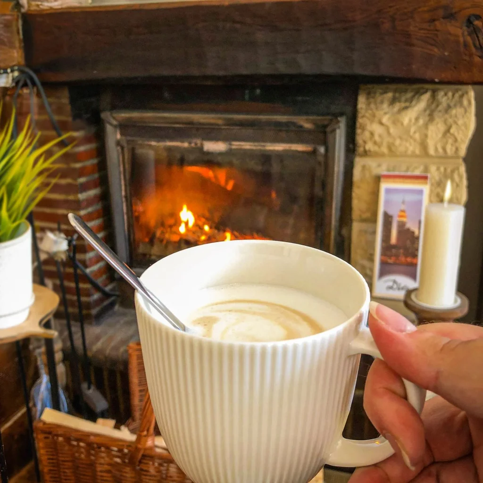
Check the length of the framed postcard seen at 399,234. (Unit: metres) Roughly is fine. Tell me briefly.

0.2 meters, roughly.

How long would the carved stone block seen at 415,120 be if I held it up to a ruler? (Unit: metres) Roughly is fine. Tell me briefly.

I'd say 0.2 meters.

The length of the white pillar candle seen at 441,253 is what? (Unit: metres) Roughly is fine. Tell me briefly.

About 0.2 meters, I think.

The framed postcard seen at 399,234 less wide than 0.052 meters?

Nope.

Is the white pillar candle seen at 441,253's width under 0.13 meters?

Yep.

